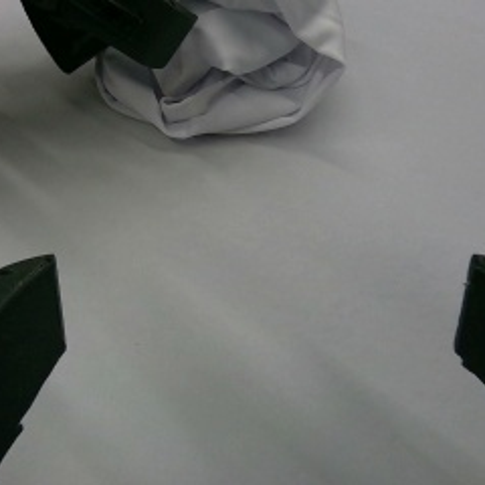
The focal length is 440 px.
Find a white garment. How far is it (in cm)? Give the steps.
Position in the image: (251, 71)
Opposite edges: (95, 69), (342, 69)
Apparent span = 342 − 95 = 247 px
Physical span ≈ 11.2 cm
Depth = focal length × physical span / apparent span = 440 × 11.2 / 247 = 20.0 cm
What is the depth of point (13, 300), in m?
0.071
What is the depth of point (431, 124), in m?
0.206
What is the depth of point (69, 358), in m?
0.132
